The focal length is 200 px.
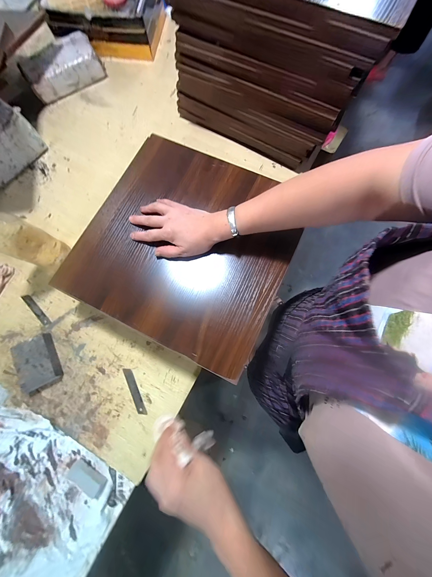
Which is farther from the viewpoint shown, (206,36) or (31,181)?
(31,181)

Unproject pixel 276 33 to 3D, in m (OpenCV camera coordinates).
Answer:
(0.102, -0.428, 0.342)

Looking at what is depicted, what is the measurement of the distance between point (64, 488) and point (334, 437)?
1.700ft

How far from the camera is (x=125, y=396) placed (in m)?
0.421

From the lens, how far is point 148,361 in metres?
0.437

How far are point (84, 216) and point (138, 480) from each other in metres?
0.598

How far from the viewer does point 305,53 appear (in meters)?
0.344

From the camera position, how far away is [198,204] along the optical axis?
0.418m

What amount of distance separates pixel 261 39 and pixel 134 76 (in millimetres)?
501

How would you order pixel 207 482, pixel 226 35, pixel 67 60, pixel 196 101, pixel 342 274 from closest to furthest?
pixel 342 274 < pixel 207 482 < pixel 226 35 < pixel 196 101 < pixel 67 60

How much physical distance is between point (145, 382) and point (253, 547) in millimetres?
288

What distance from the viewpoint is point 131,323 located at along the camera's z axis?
1.124 ft

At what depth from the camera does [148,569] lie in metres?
1.096

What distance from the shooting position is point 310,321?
283mm

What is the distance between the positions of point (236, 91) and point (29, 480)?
90.6 centimetres

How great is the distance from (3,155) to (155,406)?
70.9 centimetres

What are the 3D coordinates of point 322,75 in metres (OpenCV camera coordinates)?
(0.187, -0.374, 0.357)

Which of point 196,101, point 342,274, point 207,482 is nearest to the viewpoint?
point 342,274

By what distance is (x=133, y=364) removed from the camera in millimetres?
435

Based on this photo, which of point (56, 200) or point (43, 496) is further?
point (56, 200)

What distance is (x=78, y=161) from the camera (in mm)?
568

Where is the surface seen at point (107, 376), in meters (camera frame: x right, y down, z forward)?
(-0.229, 0.186, 0.430)

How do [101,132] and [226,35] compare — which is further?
[101,132]
